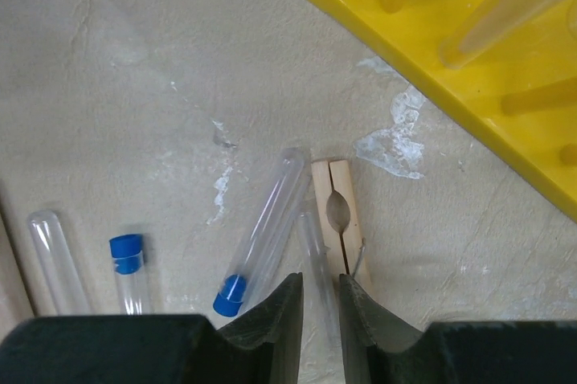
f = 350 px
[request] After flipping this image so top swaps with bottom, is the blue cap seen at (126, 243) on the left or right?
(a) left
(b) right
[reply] a
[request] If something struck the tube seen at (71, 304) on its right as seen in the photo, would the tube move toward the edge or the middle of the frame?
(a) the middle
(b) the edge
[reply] b
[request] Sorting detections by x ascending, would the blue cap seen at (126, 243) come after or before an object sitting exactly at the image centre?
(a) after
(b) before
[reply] b
